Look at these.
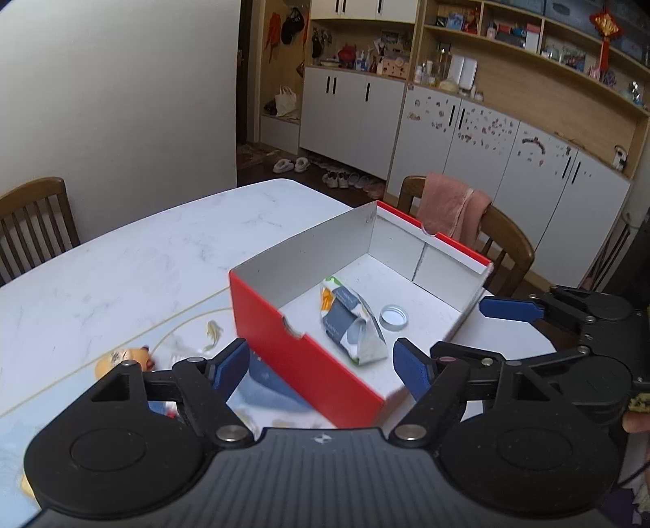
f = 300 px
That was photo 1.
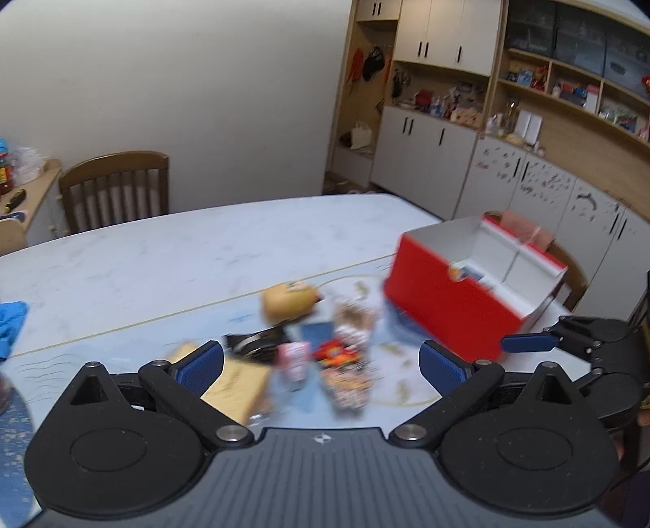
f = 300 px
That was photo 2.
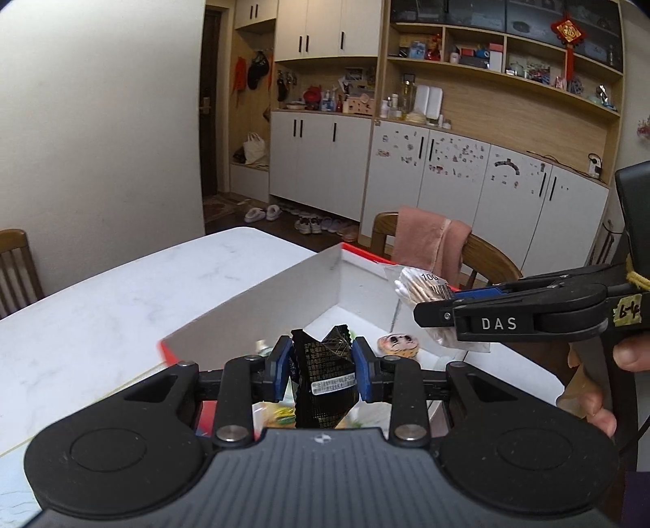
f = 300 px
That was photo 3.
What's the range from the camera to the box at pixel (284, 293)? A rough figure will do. 14 in
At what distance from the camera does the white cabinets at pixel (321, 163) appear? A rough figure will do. 90 in
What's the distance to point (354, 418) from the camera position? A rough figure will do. 10 in
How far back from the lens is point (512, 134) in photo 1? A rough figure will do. 57 in
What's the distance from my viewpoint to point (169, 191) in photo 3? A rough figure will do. 47 in
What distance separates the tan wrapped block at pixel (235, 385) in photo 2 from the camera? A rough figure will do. 10 in
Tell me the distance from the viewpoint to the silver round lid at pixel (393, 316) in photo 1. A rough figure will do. 17 in
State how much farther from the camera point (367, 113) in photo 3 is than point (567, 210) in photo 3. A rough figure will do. 29 in
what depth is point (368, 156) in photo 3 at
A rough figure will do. 80 in
